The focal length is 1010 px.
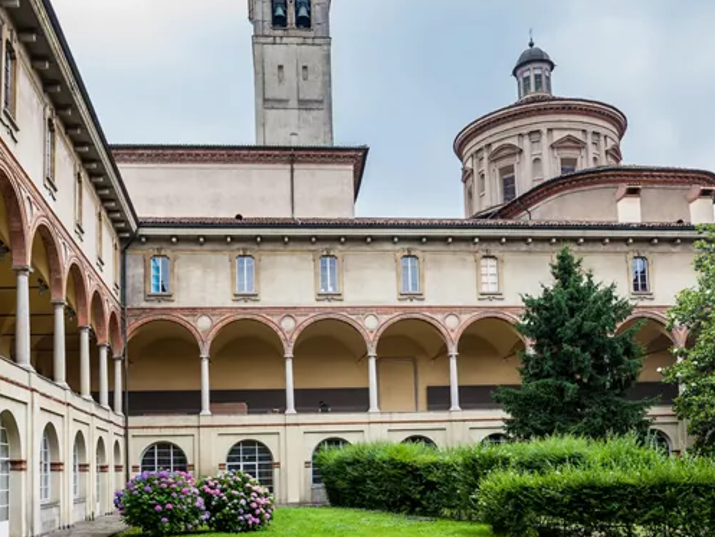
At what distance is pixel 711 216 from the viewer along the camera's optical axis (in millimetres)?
40556

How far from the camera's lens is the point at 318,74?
1761 inches

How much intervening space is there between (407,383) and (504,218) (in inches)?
442

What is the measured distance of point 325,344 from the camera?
38.3 m

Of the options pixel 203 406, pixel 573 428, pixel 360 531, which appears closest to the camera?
pixel 360 531

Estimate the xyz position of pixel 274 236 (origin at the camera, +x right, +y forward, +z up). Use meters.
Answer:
(-2.83, 34.19, 1.07)

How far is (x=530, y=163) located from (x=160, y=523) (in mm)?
34532

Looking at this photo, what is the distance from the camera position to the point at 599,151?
4946 cm

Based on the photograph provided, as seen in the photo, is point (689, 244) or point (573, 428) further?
point (689, 244)

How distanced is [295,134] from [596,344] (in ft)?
66.7

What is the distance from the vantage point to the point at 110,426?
96.8 feet

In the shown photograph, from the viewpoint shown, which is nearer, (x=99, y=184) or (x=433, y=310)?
(x=99, y=184)

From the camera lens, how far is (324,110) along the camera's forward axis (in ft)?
146

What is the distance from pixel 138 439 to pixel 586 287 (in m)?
15.4

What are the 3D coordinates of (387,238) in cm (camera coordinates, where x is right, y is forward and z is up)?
(104, 3493, 104)

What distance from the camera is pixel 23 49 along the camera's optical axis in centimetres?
1850

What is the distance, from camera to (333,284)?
114 ft

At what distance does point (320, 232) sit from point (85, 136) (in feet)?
40.8

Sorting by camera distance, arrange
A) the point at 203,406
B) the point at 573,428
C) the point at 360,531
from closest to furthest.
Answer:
the point at 360,531 < the point at 573,428 < the point at 203,406

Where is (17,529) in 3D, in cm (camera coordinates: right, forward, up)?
(-591, 1729, -453)

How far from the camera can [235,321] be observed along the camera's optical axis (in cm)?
3523

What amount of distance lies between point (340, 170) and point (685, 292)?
14.9m
